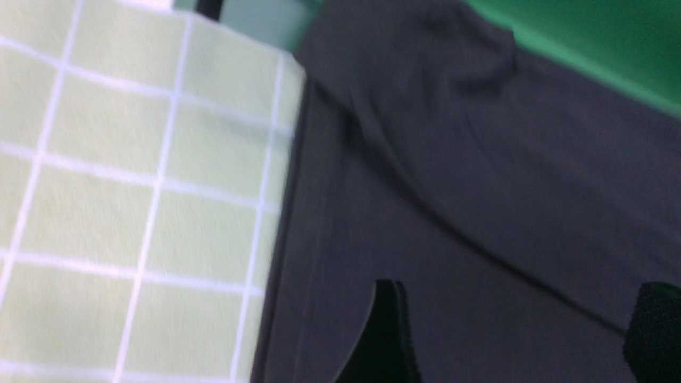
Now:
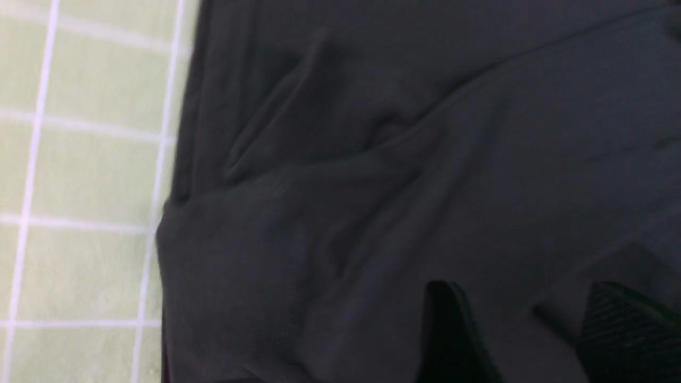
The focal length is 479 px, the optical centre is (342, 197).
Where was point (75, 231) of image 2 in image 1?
out of view
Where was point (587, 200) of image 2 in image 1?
out of view
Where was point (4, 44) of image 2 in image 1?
out of view
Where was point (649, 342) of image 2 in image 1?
on the gripper
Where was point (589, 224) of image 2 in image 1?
out of view
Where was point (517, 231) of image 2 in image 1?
out of view
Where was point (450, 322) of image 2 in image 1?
on the gripper
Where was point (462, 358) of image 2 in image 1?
on the gripper
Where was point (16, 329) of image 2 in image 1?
out of view
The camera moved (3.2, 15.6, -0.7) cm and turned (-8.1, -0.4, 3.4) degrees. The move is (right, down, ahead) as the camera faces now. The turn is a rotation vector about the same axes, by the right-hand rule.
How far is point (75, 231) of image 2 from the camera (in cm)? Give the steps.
In image 1: out of view, so can't triangulate
Estimated depth: about 20.1 cm
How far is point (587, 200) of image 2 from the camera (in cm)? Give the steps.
In image 1: out of view, so can't triangulate
Estimated depth: about 29.0 cm
